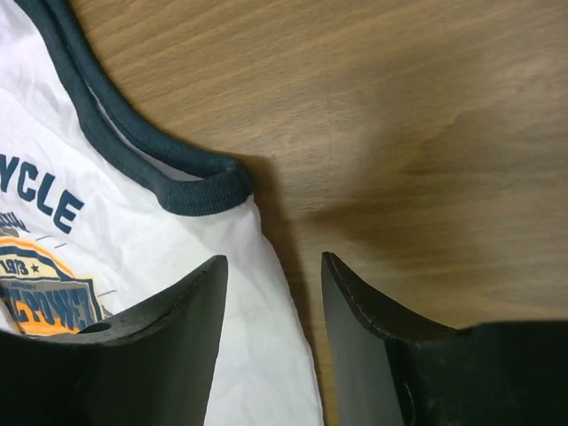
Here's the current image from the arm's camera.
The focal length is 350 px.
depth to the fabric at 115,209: 0.22 meters
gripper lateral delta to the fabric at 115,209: left: 0.10 meters
